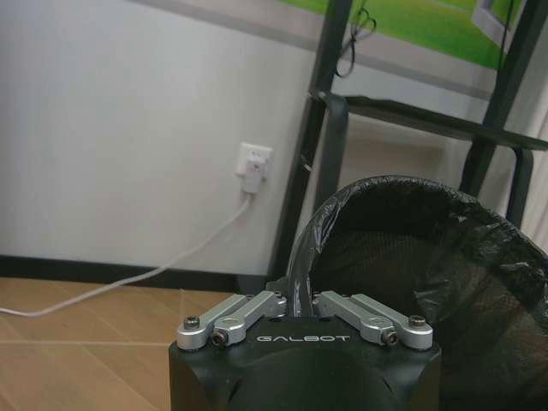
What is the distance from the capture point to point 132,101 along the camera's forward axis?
2.597ft

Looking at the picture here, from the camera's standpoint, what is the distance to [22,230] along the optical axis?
2.707 feet

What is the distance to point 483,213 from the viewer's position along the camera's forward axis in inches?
10.16

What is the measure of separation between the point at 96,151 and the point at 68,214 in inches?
6.96

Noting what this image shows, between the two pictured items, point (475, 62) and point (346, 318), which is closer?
point (346, 318)

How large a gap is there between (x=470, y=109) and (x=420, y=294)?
3.097ft

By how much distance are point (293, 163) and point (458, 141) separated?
0.579 meters

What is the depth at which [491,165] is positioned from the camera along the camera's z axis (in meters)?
1.014

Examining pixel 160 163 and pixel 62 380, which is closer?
pixel 62 380

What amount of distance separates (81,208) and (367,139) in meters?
0.784

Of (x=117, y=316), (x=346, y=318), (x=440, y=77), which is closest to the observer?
(x=346, y=318)

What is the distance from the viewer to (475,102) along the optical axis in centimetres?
100.6

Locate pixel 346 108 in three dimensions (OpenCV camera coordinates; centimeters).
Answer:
(13.9, -20.1, 65.9)

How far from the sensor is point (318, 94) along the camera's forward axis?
70.8 centimetres

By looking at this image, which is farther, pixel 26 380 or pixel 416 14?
pixel 416 14

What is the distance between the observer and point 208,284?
3.195 feet

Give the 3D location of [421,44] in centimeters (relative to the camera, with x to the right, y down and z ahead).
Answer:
(39.9, -45.5, 91.0)

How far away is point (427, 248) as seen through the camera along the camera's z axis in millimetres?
282

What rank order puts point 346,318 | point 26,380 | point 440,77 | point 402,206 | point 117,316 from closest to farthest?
point 346,318 → point 402,206 → point 26,380 → point 117,316 → point 440,77

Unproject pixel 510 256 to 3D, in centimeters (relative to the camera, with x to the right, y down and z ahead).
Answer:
(18.2, 3.5, 25.9)

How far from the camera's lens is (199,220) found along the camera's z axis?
0.919 m

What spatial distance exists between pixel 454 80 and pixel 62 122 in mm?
1041

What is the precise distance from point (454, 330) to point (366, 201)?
128 mm
